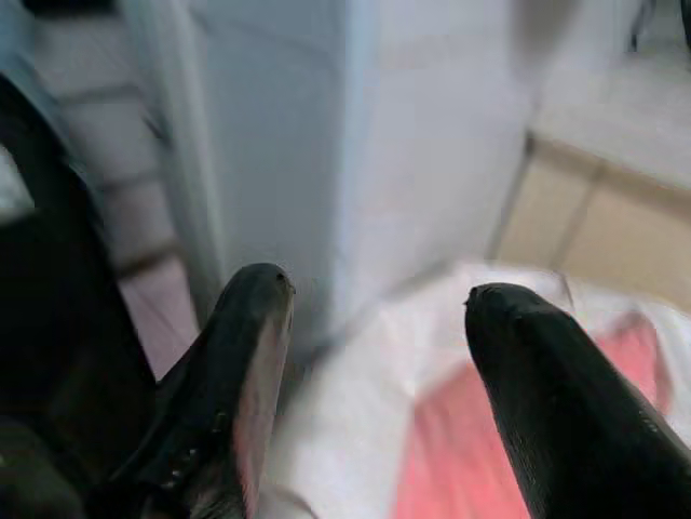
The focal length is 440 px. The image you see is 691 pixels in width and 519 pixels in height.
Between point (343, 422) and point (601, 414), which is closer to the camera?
point (601, 414)

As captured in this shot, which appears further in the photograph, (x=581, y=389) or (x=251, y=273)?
(x=251, y=273)

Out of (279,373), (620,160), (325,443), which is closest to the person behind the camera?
(279,373)

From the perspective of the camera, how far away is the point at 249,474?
0.222ft

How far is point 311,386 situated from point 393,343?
0.06 m

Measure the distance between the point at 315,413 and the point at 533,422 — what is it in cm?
16.9

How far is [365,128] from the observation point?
0.622 feet

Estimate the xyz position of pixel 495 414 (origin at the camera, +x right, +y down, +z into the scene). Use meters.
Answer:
(0.031, 0.033, 0.089)

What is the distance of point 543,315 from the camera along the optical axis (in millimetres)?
75

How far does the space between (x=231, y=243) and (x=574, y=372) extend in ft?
0.91

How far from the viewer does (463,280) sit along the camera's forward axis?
1.004ft

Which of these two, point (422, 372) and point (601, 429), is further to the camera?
point (422, 372)

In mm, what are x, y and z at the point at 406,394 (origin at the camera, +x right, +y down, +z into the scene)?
(34, 77, 240)

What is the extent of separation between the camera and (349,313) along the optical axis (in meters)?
0.26

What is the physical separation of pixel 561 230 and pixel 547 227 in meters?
0.01

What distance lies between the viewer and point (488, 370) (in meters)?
0.09

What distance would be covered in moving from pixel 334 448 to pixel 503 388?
0.15 m

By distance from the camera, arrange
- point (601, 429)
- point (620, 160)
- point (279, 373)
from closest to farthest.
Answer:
point (601, 429)
point (279, 373)
point (620, 160)

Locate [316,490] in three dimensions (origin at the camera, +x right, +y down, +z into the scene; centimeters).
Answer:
(-1.2, 10.6, 19.5)

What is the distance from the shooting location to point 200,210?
0.32 metres

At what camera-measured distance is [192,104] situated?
0.27 m

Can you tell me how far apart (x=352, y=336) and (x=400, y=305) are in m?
0.04

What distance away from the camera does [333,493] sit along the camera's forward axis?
19.5cm
